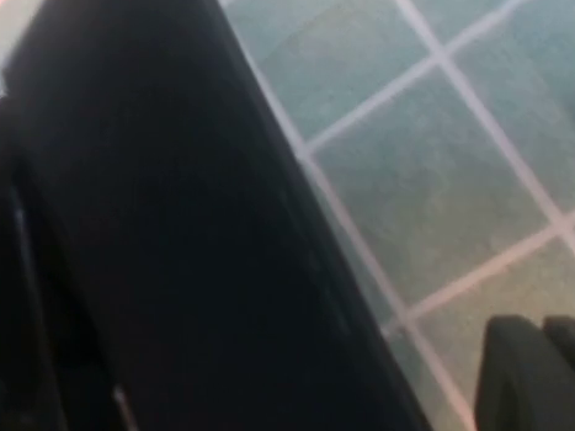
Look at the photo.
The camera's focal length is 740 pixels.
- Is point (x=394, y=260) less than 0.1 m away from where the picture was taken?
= No
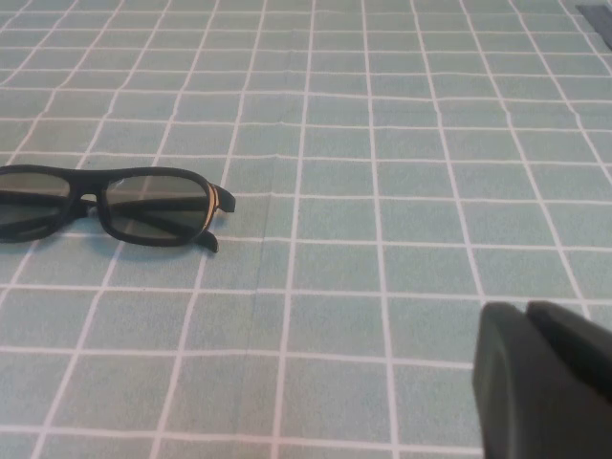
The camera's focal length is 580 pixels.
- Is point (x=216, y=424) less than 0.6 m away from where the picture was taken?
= Yes
